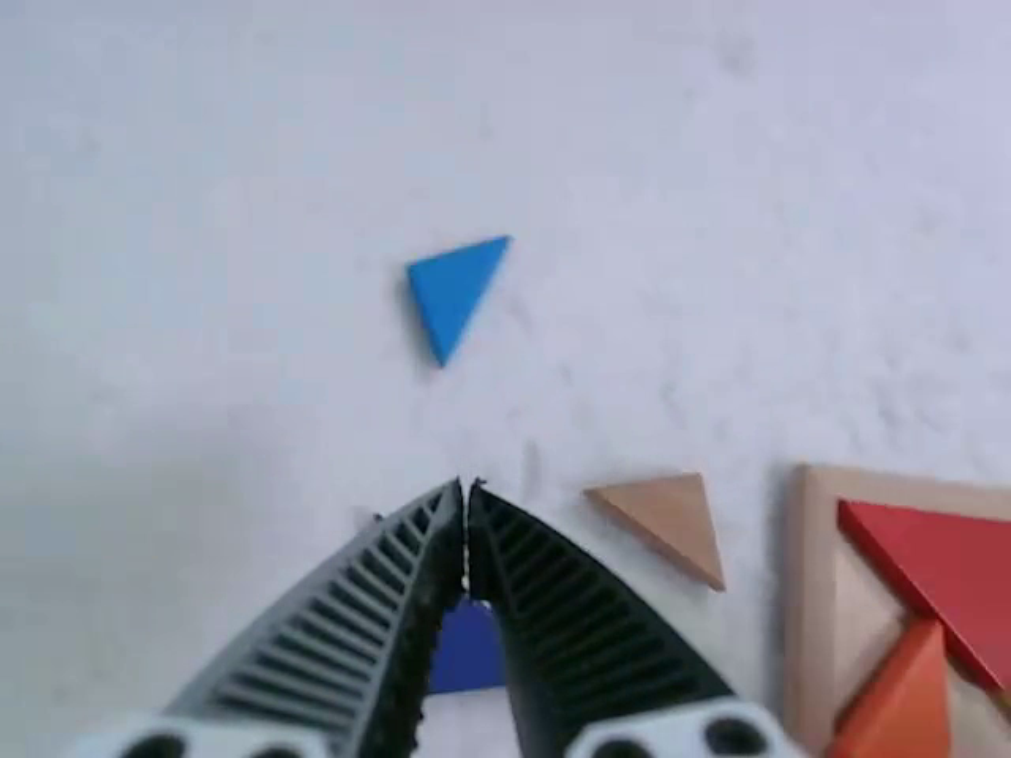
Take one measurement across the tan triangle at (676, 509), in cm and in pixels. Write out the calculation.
Actual span ≈ 2.5 cm
Edge pixels: (649, 546), (701, 475)
Apparent span = √((701 − 649)² + (546 − 475)²) = 88 px
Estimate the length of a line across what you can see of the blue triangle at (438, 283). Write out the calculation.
Actual span ≈ 2.3 cm
Edge pixels: (406, 266), (477, 304)
Apparent span = √((477 − 406)² + (304 − 266)²) = 81 px
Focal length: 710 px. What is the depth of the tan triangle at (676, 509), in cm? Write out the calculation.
Depth = focal length × actual span ÷ apparent span = 710 × 2.5 ÷ 88 = 20.2 cm
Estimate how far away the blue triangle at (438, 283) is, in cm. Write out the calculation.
Depth = focal length × actual span ÷ apparent span = 710 × 2.3 ÷ 81 = 20.2 cm
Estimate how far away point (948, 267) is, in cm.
24.1
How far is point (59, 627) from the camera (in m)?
0.176
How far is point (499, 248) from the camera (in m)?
0.215
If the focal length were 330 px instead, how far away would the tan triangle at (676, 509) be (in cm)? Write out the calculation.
Depth = focal length × actual span ÷ apparent span = 330 × 2.5 ÷ 88 = 9.4 cm
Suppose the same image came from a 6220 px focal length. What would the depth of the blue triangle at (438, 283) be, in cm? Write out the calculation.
Depth = focal length × actual span ÷ apparent span = 6220 × 2.3 ÷ 81 = 176.6 cm
